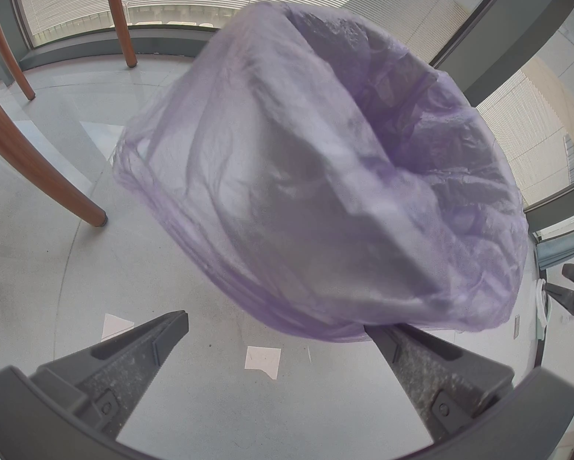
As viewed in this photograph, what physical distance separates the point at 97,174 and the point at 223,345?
1.093 ft

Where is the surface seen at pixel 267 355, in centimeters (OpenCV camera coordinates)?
(-2.4, 17.3, 23.5)

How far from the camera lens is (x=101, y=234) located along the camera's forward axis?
20.4cm

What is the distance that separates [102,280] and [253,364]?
239mm

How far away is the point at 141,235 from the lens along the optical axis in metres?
0.225

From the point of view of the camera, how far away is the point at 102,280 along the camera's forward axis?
0.189m

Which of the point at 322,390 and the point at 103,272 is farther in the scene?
the point at 322,390

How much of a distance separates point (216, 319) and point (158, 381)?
12.1 cm

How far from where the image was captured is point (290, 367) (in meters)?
0.239

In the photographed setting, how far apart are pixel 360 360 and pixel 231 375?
0.662 ft

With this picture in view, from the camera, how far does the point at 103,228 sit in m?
0.207

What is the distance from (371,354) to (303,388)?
0.415 feet

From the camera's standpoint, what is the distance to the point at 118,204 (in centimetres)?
22.3

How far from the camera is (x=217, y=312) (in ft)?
0.762

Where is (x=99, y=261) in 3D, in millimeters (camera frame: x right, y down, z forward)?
(-261, 48, 194)

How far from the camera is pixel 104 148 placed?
0.232 meters

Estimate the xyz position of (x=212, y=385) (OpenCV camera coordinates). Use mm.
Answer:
(-93, 208, 201)

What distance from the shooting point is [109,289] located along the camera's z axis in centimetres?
19.0

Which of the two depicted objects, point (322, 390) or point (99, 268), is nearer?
point (99, 268)

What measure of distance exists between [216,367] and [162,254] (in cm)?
16.9
